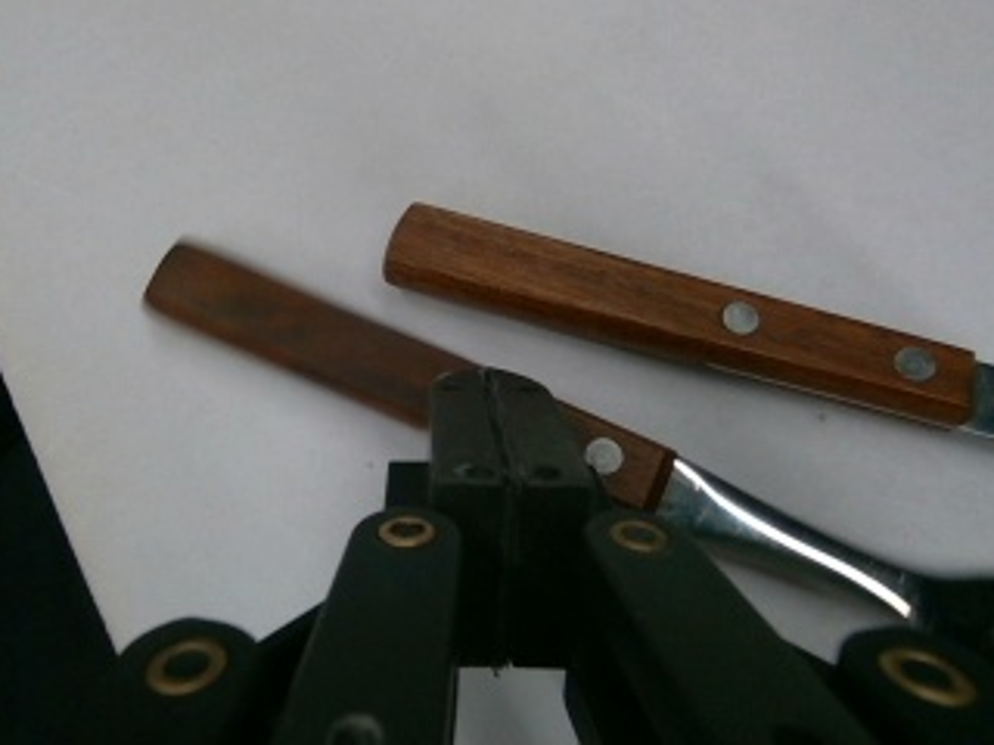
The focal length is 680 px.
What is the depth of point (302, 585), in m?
0.110
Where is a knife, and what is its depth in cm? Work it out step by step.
Position in the image: (647, 308)
Edges: (726, 369), (746, 294)
Apparent size = √((746 − 726)² + (369 − 294)²) = 78 px
Actual size ≈ 1.3 cm
Distance from the camera = focal length × actual size ÷ apparent size = 680 × 1.3 ÷ 78 = 11.3 cm
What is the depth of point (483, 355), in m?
0.123
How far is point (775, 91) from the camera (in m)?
0.136
